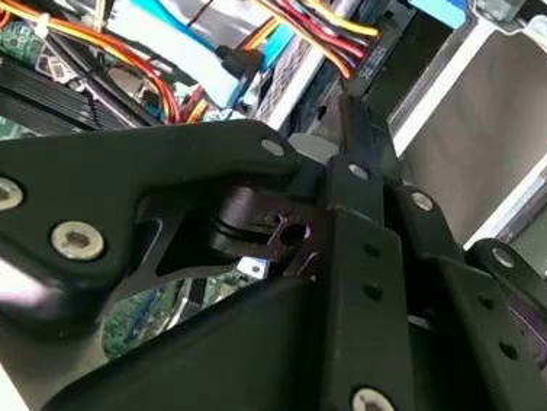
The depth of point (45, 318) is 72 millimeters.
Looking at point (343, 349) and point (190, 84), the camera sits closer to point (343, 349).
The z-distance from the camera to point (145, 169) is 92 millimeters.
The distance from the camera to point (424, 111) is 182 millimeters.
Relative to the camera, point (193, 342) sits at a depth of 73 millimeters.
The camera's distance to point (158, 224) comes out to 99 millimeters.
The distance separating point (424, 111) and point (45, 318) is roughly 141 millimeters.
